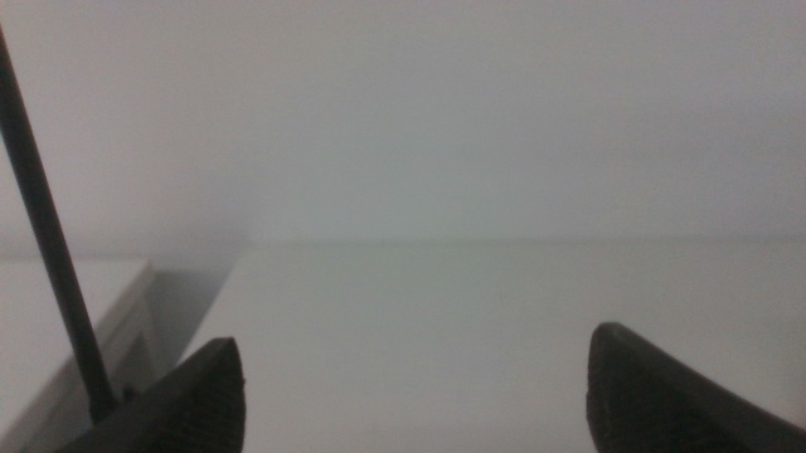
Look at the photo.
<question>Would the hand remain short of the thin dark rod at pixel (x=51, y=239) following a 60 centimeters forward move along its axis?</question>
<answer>No</answer>
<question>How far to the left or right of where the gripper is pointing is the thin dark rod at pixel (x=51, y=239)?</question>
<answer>Just about 26.0 centimeters to the left.</answer>
